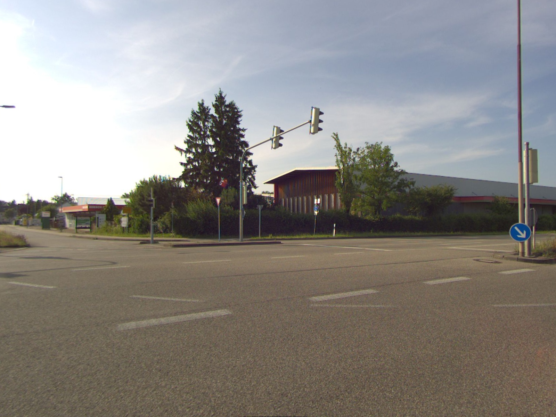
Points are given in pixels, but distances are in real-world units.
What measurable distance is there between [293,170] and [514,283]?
56915 millimetres

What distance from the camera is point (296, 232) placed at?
3000 centimetres

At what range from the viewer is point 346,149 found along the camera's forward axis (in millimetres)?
38670

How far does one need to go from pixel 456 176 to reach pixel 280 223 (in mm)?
45156

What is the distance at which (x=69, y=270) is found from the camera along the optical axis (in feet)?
27.0

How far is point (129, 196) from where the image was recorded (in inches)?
1660

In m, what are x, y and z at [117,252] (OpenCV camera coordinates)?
(-6.39, 1.68, 13.59)

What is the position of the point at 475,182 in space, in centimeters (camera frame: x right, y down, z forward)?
(3887, -496, 6756)

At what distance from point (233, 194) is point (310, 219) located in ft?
27.7

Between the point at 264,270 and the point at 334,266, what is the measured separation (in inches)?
77.0

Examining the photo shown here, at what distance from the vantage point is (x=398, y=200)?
48878 millimetres

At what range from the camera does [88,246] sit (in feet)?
56.5

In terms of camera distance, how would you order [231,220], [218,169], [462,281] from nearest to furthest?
[462,281]
[231,220]
[218,169]

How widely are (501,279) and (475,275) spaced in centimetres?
51

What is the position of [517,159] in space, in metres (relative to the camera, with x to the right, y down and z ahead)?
(7.95, -1.56, 11.39)

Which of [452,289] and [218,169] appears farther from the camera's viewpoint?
[218,169]

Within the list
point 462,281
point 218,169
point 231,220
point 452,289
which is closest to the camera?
point 452,289

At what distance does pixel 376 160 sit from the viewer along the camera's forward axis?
42229 mm

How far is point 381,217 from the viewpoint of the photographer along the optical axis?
41266 millimetres

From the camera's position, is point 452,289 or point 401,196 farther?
point 401,196

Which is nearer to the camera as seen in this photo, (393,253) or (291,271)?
(291,271)

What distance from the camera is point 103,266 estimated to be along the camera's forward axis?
900 cm

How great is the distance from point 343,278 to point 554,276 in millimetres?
4498
